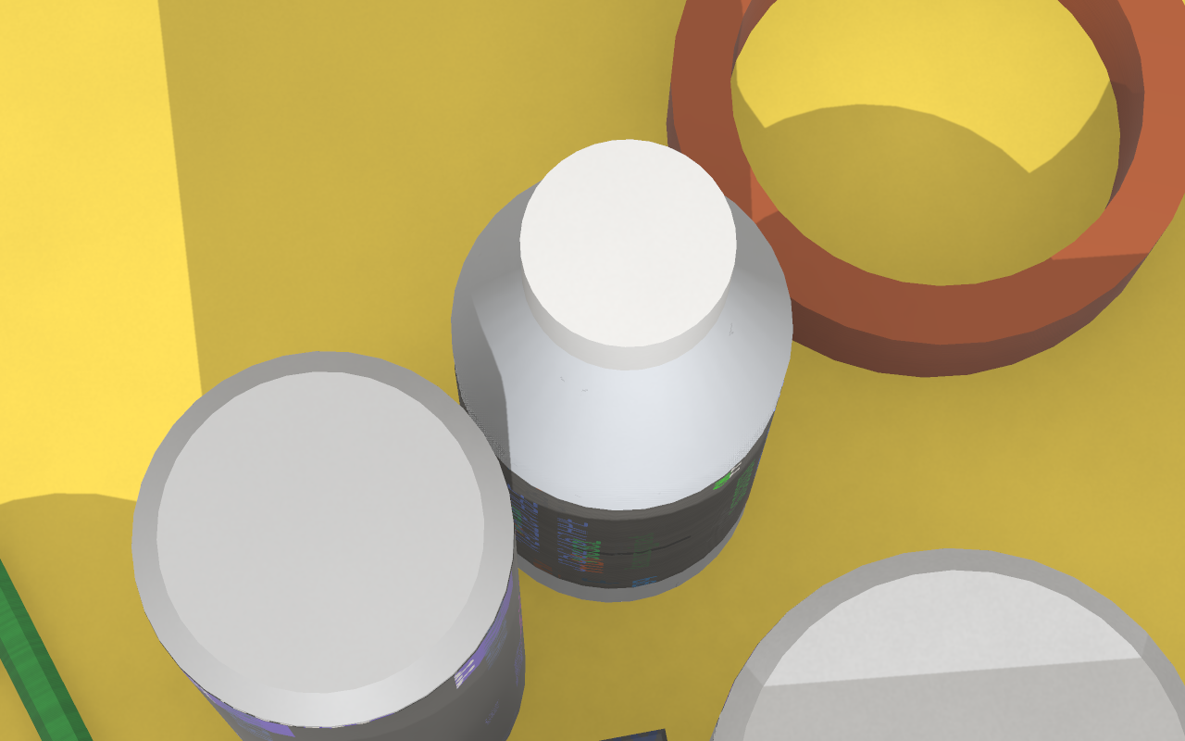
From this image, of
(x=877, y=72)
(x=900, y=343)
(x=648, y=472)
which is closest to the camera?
(x=648, y=472)

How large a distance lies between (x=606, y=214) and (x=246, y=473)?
2.41 inches

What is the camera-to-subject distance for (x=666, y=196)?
40.2cm

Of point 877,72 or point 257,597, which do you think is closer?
point 257,597

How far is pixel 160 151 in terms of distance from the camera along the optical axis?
552 millimetres

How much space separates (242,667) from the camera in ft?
1.289

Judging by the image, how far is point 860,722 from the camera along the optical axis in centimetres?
41.6

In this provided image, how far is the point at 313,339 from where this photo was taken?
543 mm

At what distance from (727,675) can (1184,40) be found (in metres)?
0.144

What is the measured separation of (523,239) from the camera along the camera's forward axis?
1.314 feet

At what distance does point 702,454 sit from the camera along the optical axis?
1.422 feet

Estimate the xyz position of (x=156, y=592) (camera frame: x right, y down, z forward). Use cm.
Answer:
(-6.0, 3.0, 39.7)

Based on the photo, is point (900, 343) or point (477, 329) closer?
point (477, 329)

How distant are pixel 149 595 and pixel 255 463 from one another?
2.3 cm

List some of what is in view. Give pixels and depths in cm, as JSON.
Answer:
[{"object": "bottle", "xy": [622, 366], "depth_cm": 40.7}]

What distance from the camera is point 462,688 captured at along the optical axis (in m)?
0.415

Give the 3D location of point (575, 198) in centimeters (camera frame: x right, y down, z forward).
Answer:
(-0.2, -2.4, 40.2)

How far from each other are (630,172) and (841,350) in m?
0.140
